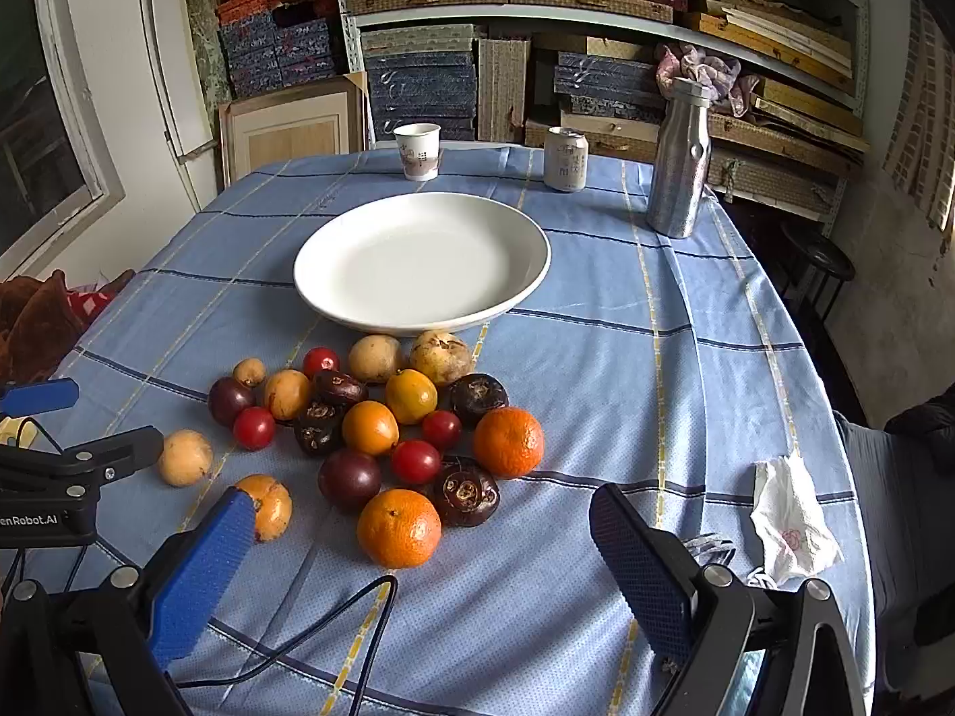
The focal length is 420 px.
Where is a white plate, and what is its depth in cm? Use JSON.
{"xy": [413, 263], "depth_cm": 42.8}
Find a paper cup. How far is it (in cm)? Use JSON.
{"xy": [416, 139], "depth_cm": 55.1}
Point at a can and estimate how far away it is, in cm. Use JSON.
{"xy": [566, 147], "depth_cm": 49.5}
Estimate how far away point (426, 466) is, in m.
0.25
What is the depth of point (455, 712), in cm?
15.7
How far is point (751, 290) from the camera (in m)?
0.36
